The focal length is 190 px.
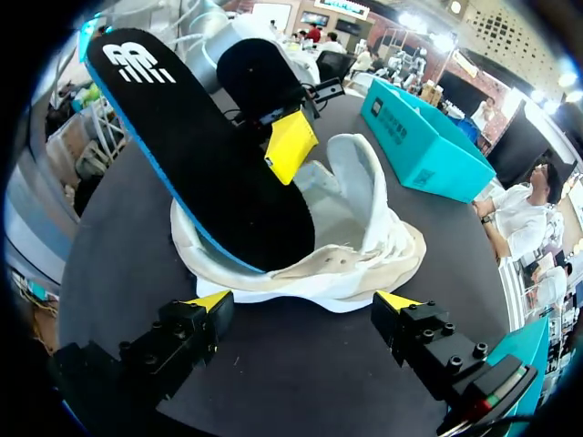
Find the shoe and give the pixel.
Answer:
[364, 247]

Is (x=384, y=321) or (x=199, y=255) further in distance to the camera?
(x=199, y=255)

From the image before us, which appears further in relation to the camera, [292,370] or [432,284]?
[432,284]

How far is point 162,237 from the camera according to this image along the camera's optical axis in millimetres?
203

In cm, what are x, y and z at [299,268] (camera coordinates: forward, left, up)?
(12.3, 0.3, -2.9)

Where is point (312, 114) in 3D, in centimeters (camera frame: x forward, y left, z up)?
(15.3, -0.8, 9.9)

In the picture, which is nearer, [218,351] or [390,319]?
[390,319]

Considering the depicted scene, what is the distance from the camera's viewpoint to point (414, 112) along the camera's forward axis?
30.3 centimetres

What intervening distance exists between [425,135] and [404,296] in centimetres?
28.9

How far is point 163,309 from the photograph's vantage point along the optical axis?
63 mm

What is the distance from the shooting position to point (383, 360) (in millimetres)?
176

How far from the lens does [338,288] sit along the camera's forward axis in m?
0.164

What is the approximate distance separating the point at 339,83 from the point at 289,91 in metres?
0.045

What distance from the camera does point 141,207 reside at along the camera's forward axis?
0.216m

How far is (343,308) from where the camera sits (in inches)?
7.63

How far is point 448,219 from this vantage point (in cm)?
34.8

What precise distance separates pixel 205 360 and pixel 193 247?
0.075 meters

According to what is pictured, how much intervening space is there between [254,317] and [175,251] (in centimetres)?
12.7
